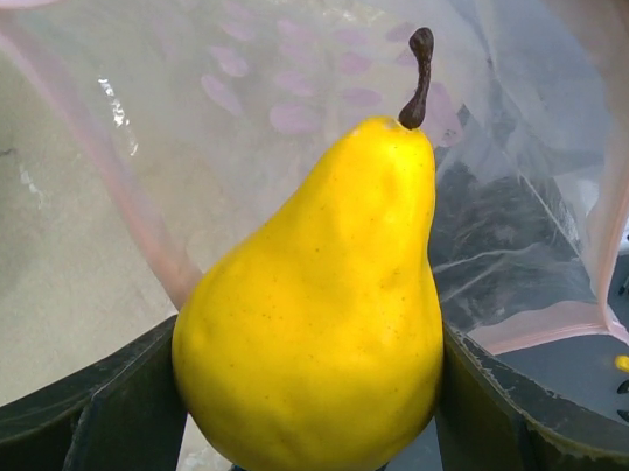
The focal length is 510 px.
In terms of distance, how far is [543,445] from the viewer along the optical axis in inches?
2.48

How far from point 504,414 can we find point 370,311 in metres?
0.037

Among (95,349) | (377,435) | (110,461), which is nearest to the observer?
(110,461)

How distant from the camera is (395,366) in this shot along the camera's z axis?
0.348 feet

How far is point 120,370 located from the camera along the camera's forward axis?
9.9 centimetres

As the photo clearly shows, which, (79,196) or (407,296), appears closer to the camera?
(407,296)

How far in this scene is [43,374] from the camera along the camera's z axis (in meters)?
0.319

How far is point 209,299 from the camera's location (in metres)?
0.116

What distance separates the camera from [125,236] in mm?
357

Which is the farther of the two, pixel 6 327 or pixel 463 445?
pixel 6 327

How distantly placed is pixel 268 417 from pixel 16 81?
0.324 metres

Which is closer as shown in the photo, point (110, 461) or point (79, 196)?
point (110, 461)

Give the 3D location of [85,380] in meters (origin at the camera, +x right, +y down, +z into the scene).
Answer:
(-0.042, 0.027, 0.094)

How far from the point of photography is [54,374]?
0.322 m

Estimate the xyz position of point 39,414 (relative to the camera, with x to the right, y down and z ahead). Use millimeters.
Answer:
(-42, 27, 78)

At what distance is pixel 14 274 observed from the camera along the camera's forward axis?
12.54 inches

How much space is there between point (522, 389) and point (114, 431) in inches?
2.83

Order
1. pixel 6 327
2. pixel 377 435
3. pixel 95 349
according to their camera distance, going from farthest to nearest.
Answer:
pixel 95 349 > pixel 6 327 > pixel 377 435

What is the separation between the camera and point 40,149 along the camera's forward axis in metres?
0.336

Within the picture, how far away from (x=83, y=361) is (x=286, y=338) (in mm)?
274

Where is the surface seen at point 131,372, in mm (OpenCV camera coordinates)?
(-35, 26, 98)

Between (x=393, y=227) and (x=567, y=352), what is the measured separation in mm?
597
